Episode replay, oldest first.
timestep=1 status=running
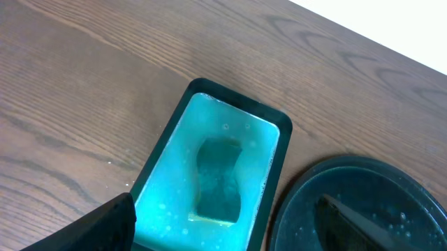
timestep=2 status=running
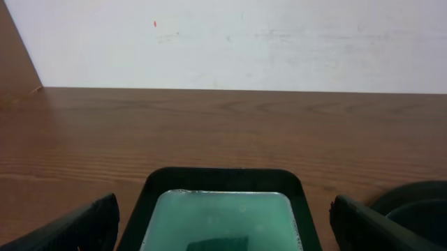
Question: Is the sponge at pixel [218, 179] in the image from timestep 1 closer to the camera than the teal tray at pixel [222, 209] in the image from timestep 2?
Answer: No

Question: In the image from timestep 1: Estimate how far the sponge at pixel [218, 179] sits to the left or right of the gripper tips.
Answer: 1.0 cm to the left

